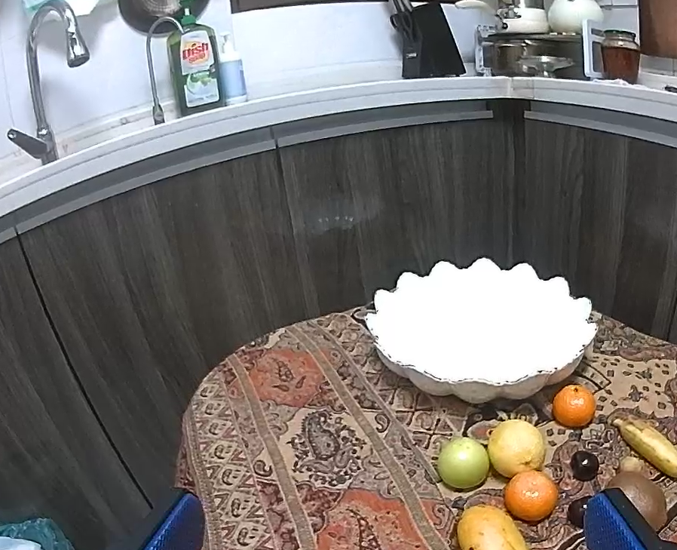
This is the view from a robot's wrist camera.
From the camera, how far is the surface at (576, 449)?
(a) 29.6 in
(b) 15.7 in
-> b
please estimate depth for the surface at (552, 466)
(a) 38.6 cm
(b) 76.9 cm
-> a
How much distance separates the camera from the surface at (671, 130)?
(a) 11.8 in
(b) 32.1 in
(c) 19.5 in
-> c
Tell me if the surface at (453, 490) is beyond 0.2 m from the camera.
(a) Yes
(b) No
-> a
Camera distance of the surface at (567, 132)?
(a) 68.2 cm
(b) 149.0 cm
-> a
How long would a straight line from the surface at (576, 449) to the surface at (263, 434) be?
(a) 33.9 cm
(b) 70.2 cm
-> a
